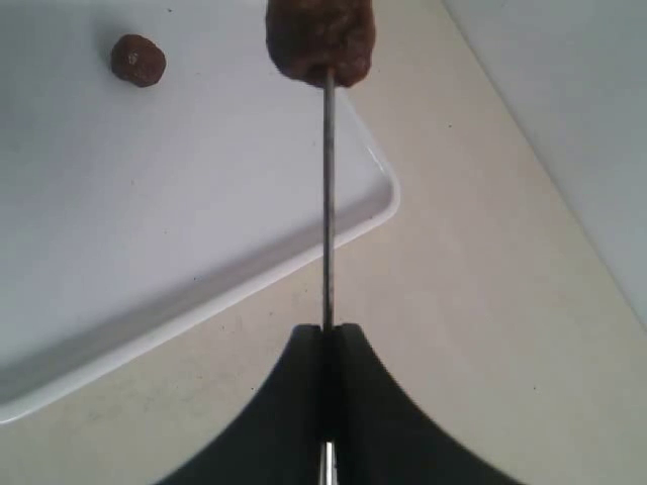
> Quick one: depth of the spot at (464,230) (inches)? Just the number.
13.6
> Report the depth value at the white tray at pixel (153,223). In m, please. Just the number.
0.228
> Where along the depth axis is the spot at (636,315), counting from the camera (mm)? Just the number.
419
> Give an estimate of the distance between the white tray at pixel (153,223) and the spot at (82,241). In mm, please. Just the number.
31
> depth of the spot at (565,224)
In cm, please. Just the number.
41.8
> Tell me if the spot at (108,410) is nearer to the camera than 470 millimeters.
yes
